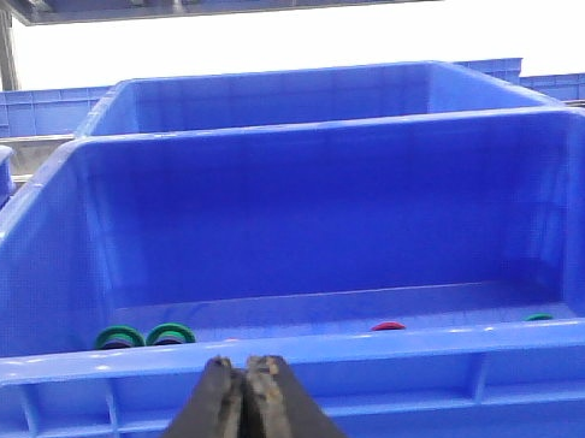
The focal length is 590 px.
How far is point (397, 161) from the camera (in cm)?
49.9
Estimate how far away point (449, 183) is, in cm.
51.0
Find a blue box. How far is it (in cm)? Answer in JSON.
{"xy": [188, 102], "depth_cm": 79.3}
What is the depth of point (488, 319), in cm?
50.2
